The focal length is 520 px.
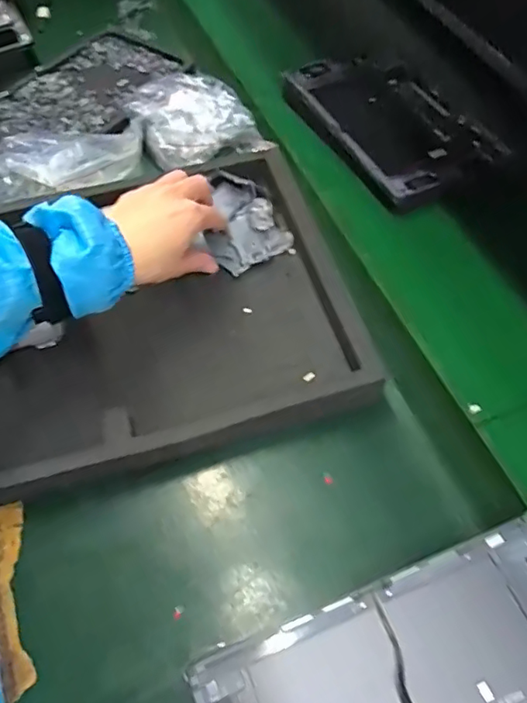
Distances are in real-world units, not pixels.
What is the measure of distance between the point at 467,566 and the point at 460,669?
2.44 inches

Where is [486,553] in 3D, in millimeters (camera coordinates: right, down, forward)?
(152, 138, 356)

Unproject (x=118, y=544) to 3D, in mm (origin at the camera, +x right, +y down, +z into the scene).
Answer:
(-108, 144, 387)

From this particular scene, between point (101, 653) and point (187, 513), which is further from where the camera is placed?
point (187, 513)

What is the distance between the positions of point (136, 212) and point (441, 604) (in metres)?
0.357

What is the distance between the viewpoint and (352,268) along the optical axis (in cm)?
52.5

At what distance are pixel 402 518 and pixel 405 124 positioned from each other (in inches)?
19.21

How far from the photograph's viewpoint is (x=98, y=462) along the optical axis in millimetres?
374

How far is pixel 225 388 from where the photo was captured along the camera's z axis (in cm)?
42.3

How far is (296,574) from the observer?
0.372 metres

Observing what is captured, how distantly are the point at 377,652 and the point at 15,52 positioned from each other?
30.79 inches

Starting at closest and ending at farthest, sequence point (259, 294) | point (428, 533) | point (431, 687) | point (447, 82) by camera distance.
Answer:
point (431, 687)
point (428, 533)
point (259, 294)
point (447, 82)

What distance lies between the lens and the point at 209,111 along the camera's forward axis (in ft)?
1.905

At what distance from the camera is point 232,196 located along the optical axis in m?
0.525

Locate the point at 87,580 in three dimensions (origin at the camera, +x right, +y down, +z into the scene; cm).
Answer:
(-12.7, 16.5, 37.3)

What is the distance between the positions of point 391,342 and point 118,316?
0.809 feet

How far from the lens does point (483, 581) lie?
0.348 m

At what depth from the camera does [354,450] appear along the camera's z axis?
1.376 ft

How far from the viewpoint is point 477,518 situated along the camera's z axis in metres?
0.389

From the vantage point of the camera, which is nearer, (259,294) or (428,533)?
(428,533)

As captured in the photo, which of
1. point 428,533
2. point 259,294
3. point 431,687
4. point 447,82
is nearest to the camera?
point 431,687

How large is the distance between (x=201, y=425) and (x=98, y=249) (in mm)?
145

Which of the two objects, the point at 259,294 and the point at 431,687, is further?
the point at 259,294
